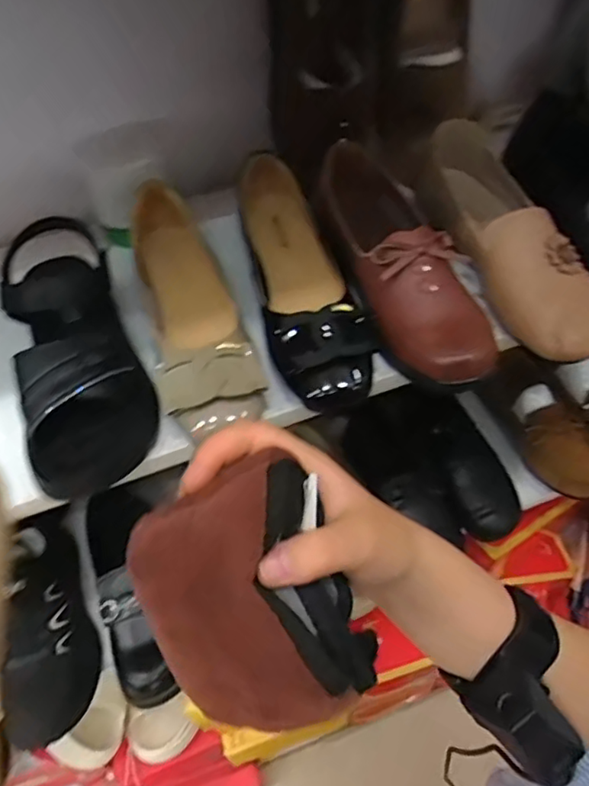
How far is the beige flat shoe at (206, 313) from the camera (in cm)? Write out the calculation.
Opposite edges: (140, 187), (235, 420)
Physical span across the view ≈ 18.8 cm
Span in pixels = √((235 - 140)² + (420 - 187)²) = 252 px
Focal length ≈ 600 px
Depth = focal length · physical span / span in pixels = 600 · 18.8 / 252 = 44.8 cm
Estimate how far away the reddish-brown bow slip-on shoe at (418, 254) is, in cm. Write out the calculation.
Opposite edges: (339, 141), (460, 385)
Physical span across the view ≈ 20.8 cm
Span in pixels = √((460 - 339)² + (385 - 141)²) = 272 px
Depth = focal length · physical span / span in pixels = 600 · 20.8 / 272 = 45.9 cm
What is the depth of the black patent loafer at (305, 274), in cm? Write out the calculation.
Opposite edges: (247, 160), (364, 401)
Physical span across the view ≈ 20.4 cm
Span in pixels = √((364 - 247)² + (401 - 160)²) = 268 px
Depth = focal length · physical span / span in pixels = 600 · 20.4 / 268 = 45.7 cm
